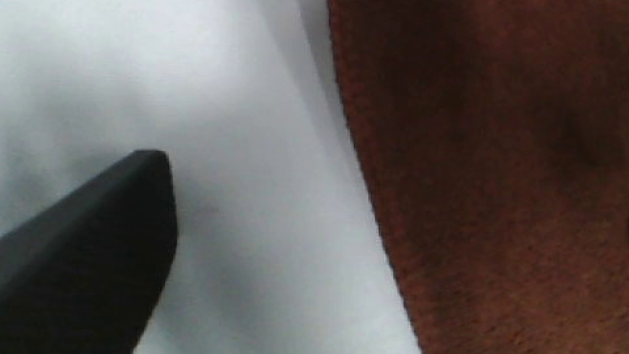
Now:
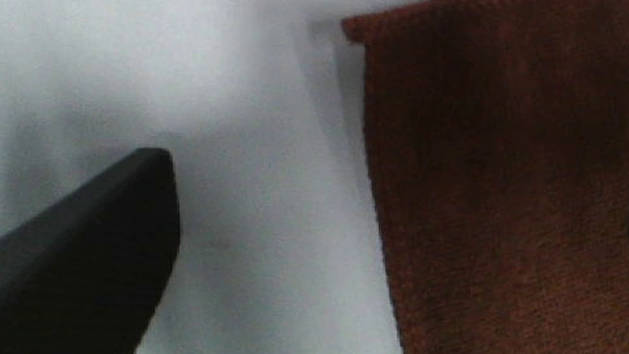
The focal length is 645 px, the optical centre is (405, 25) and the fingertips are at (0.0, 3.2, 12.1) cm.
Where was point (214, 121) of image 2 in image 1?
[203, 108]
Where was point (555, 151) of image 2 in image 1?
[534, 80]
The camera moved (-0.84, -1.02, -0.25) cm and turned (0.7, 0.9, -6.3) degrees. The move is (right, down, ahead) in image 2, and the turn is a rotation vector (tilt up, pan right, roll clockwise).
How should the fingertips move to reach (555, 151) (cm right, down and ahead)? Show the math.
Match in image 1: (534, 80)
Lens distortion: small
Corrected for the turn = (534, 80) rotated by (-0.7, -0.9, 6.3) degrees = (516, 101)
Parallax in y = 101 - 151 = -50 px
Pixels from centre = 101 - 25 = 76 px
Depth = (focal length * move down - pixels from centre * move ahead) / parallax = (645 * (-1.02) - 76 * (-0.25)) / (-50) = (-657.9 - (-19)) / (-50) = -638.9 / (-50) = 12.8 cm
Right of the camera = (x - centre x) * depth / focal length = (555 - 405) * 12.8 / 645 = 3.0 cm
Down from the camera = (y - centre y) * depth / focal length = (151 - 25) * 12.8 / 645 = 2.5 cm
Offset = (right, down, depth) - fingertips = (3.0, 2.5, 12.8) - (0.0, 3.2, 12.1) = (3.0, -0.7, 0.7) cm
Between the fingers? maybe
